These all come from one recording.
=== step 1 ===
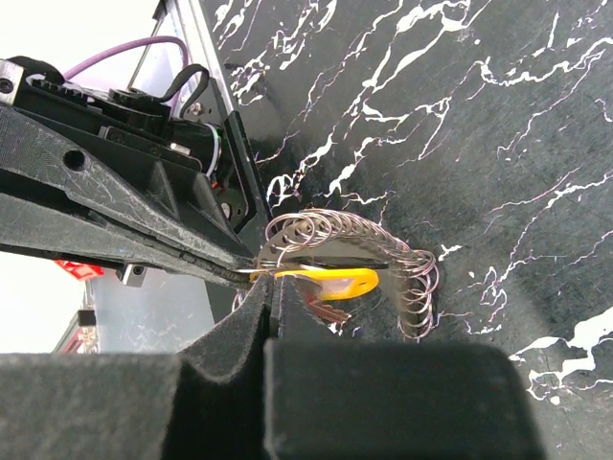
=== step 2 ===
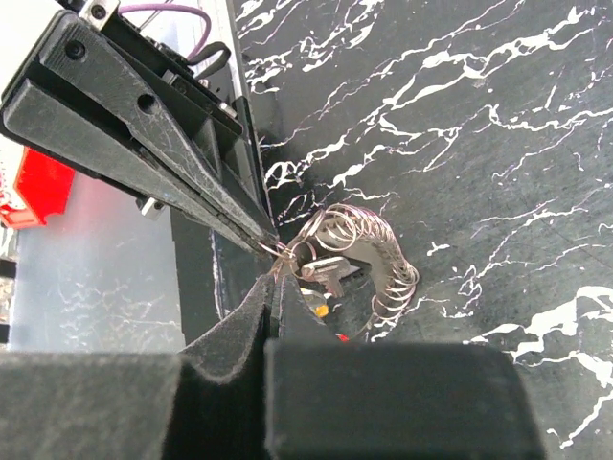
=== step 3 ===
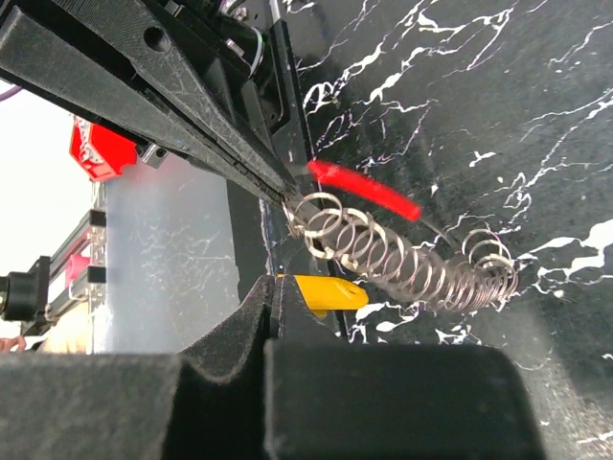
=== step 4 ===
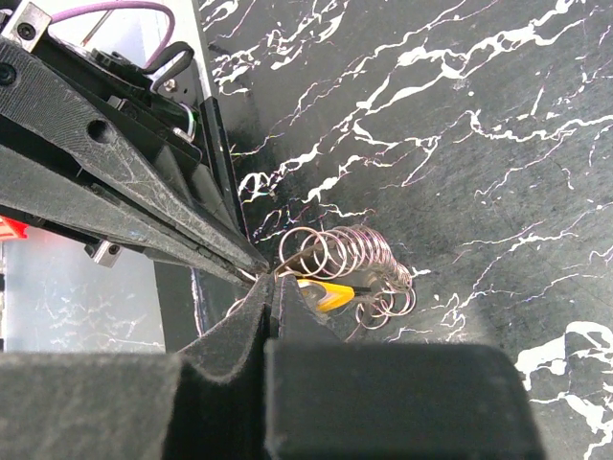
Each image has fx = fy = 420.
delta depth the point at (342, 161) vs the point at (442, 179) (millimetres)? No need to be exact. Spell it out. forty-eight millimetres
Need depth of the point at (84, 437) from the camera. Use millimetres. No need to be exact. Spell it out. twenty-nine millimetres
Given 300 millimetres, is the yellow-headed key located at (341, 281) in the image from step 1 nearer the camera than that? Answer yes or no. yes
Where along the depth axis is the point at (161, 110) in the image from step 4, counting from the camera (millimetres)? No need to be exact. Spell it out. three hundred ninety-two millimetres
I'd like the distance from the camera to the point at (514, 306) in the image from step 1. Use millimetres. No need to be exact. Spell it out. two hundred seventeen millimetres
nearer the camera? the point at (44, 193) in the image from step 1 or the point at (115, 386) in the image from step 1 the point at (115, 386) in the image from step 1
